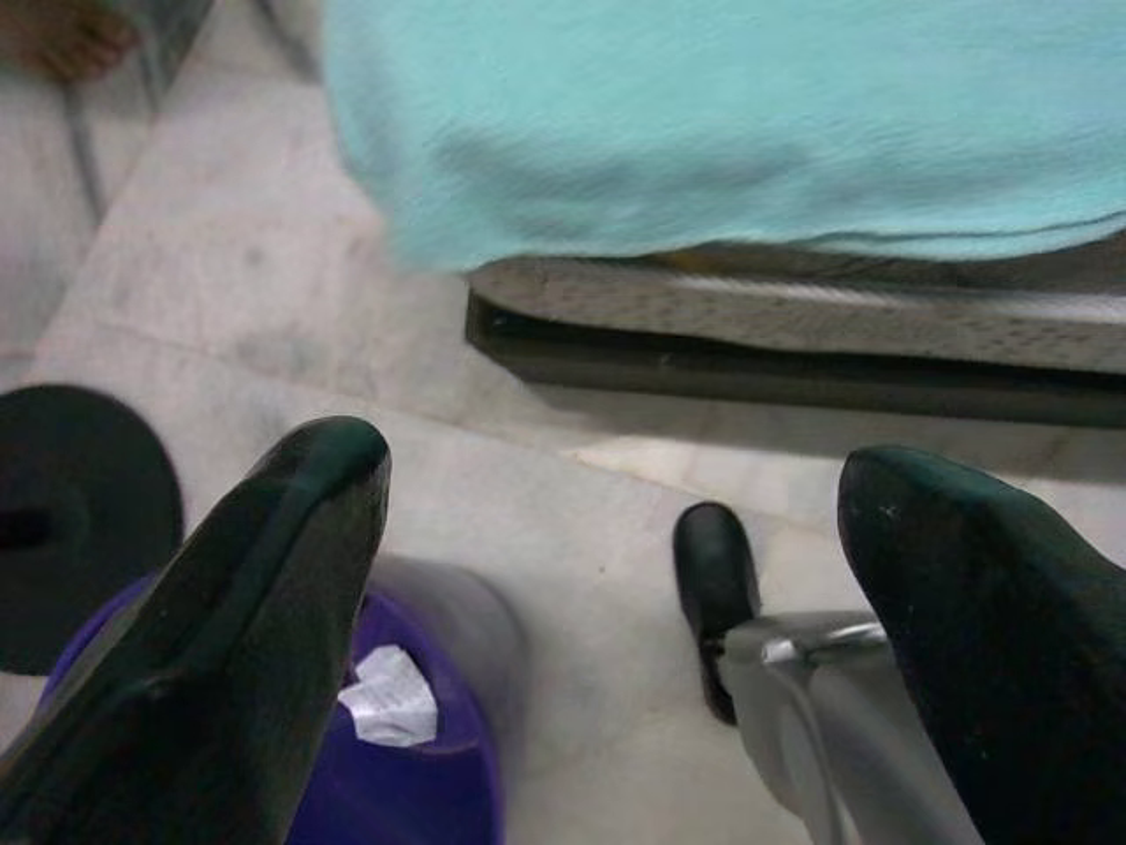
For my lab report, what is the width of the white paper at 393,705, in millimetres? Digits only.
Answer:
69
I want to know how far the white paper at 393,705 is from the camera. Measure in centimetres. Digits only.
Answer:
62.7
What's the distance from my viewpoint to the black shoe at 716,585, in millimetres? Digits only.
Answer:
582
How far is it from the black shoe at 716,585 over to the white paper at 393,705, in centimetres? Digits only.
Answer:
30.0
